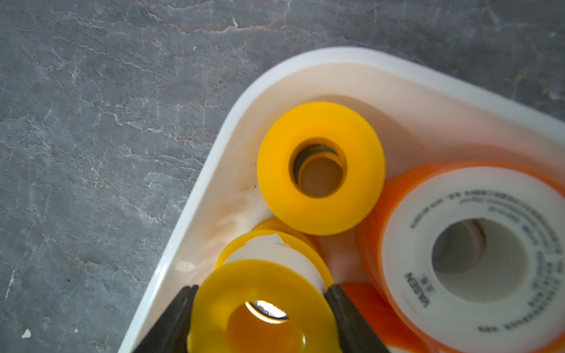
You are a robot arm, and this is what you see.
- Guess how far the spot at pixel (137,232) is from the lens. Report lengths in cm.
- 17.7 cm.
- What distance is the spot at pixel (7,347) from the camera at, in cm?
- 19.6 cm.
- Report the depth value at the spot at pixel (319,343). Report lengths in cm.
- 7.8 cm.
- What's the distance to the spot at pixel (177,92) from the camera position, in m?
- 0.170 m.
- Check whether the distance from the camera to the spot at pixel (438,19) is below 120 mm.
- Nope.
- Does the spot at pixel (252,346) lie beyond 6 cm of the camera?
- Yep.
